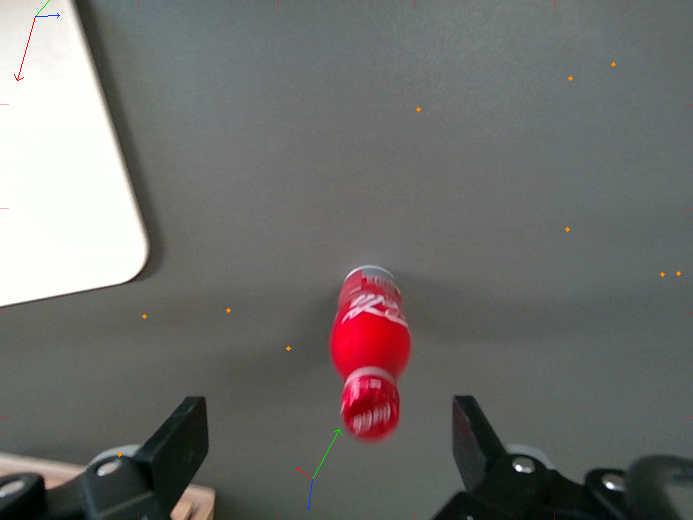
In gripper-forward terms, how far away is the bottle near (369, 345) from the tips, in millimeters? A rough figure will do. About 71 mm
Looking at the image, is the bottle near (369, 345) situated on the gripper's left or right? Right
